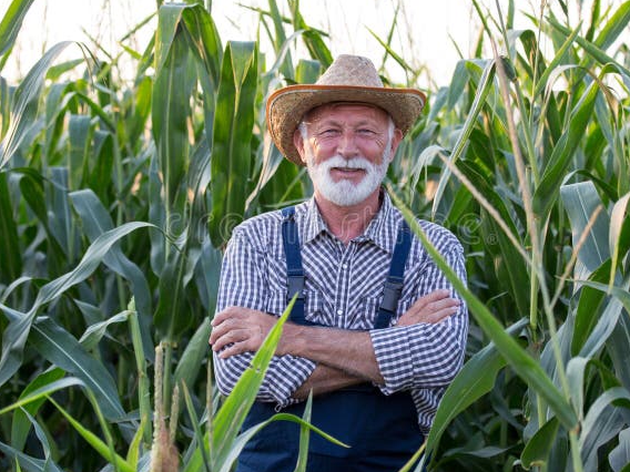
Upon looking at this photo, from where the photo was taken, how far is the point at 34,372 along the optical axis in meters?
3.31

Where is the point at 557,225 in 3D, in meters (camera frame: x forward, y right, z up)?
(2.69, 0.71, 0.03)

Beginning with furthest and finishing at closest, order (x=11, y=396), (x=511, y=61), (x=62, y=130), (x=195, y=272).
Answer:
(x=62, y=130) > (x=11, y=396) > (x=195, y=272) > (x=511, y=61)

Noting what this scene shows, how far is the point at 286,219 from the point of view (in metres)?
2.30

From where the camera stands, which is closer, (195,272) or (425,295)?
(425,295)

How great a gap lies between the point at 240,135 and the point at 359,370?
765 millimetres

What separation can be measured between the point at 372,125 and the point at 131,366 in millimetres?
1203

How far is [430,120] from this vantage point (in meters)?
3.00

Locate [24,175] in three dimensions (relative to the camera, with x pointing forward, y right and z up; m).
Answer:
(3.08, -0.97, 0.20)

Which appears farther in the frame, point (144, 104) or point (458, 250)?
point (144, 104)

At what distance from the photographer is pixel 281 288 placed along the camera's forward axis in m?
2.18

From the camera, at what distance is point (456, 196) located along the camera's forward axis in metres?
2.60

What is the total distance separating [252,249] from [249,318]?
22 cm

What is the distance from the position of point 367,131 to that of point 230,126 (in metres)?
0.38

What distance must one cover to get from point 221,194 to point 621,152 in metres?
1.09

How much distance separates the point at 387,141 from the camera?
2349 mm

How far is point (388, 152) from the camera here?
2.36 metres

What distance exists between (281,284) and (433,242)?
0.38 m

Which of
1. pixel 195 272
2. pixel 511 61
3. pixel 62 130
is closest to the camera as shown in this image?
pixel 511 61

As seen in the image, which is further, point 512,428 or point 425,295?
point 512,428

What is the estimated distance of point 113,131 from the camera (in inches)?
125

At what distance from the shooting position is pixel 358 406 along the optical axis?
2.09 meters

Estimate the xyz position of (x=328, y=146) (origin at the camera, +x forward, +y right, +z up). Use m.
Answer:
(2.28, 0.03, 0.22)
